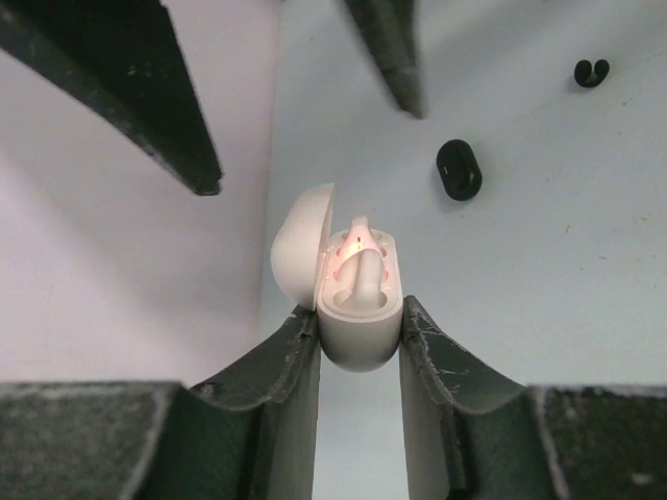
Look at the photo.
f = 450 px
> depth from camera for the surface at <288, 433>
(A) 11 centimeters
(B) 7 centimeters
(B) 7 centimeters
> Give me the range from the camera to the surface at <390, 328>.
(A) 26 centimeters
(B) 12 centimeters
(B) 12 centimeters
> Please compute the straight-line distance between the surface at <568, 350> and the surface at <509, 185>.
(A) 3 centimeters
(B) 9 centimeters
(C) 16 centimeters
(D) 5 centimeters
(C) 16 centimeters
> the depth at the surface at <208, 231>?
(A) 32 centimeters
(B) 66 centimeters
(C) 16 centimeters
(B) 66 centimeters
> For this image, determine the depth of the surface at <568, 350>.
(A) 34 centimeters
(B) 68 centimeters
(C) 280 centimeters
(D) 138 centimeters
(A) 34 centimeters
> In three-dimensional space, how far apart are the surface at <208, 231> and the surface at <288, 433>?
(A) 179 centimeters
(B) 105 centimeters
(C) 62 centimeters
(C) 62 centimeters
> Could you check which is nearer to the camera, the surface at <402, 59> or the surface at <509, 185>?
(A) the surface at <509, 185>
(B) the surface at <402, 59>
(B) the surface at <402, 59>
